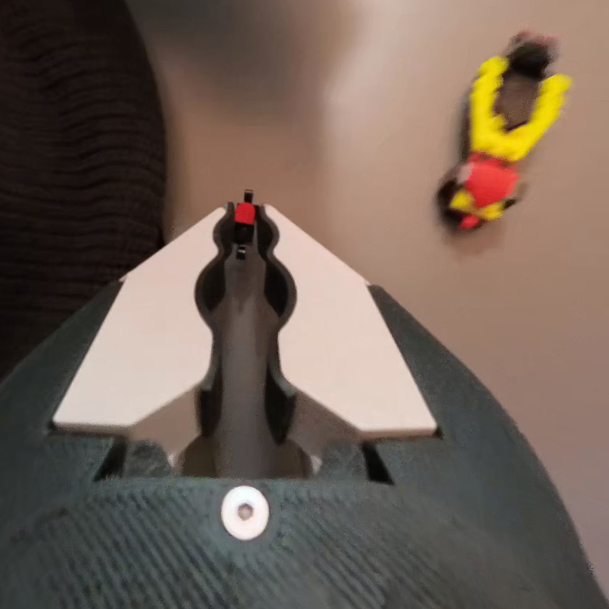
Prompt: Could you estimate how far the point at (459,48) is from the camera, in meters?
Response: 0.173

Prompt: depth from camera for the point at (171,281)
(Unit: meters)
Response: 0.091

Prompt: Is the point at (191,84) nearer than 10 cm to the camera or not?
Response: nope

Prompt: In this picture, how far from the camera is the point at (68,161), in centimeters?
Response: 13.2

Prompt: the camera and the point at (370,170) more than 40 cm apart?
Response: nope

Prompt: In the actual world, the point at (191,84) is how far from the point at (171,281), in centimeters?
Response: 12.8

